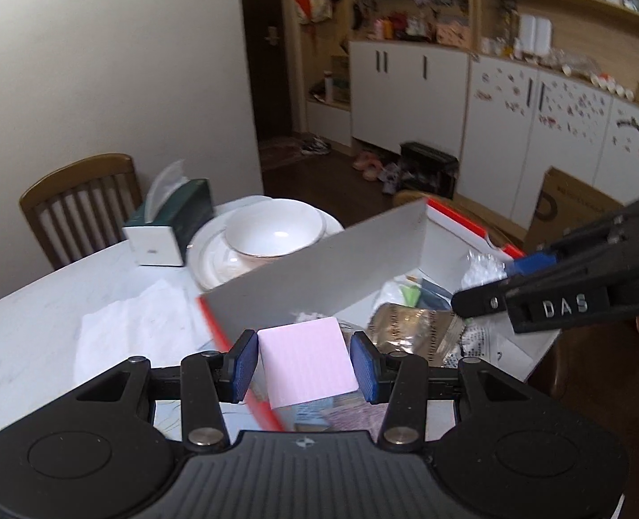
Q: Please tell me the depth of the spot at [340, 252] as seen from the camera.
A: 1.1 ft
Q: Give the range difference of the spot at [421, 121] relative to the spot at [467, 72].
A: 1.4 ft
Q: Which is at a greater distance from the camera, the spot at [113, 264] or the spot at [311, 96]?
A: The spot at [311, 96]
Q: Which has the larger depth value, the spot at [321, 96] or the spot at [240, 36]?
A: The spot at [321, 96]
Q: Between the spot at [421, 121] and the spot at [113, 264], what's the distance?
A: 6.5 ft
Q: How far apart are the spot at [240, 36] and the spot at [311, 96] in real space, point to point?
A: 6.2 ft
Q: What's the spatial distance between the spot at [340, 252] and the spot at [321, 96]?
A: 9.1 ft
